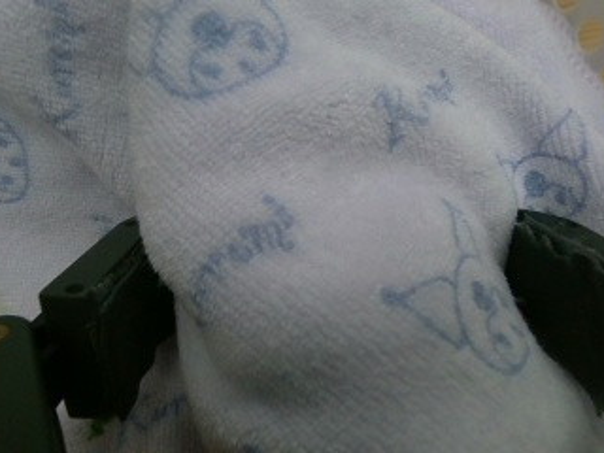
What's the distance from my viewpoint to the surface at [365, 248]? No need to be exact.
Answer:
Estimated at 7 centimetres.
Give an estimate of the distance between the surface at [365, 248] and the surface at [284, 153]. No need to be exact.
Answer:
Approximately 2 centimetres.
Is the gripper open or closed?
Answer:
The gripper is open, with its jaws apart on either side of the cloth.
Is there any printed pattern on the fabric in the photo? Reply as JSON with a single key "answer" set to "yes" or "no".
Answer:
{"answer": "yes"}
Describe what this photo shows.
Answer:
A pale, fuzzy cloth fills most of the view, printed with blue cartoon faces and cursive-style lettering. Dark gripper jaws are on the left and right, with a fold of the cloth bulging up between them. A bit of a yellowish dotted surface shows in the top right corner.
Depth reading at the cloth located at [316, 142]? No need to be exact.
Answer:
7 centimetres or so.
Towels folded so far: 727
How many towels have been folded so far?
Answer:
727 towels
